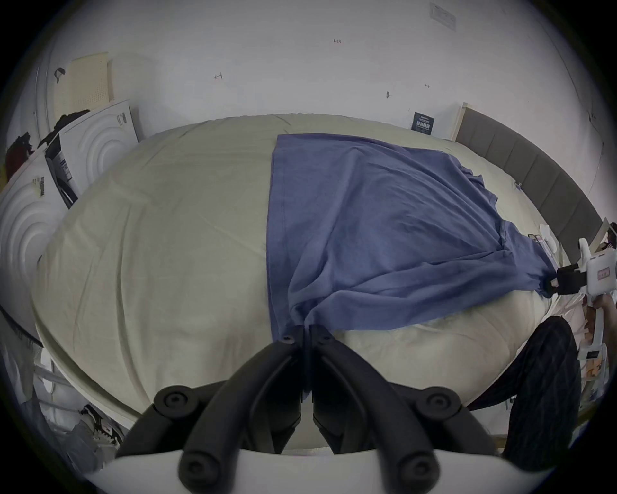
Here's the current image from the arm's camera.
please estimate depth for the spot at <180, 217> Answer: 8.7 inches
Could you work out the distance between the spot at <321, 123> and the spot at <182, 356>? Answer: 29.6 inches
Is the spot at <267, 130> more distant from the camera than 8 inches? Answer yes or no. Answer: yes
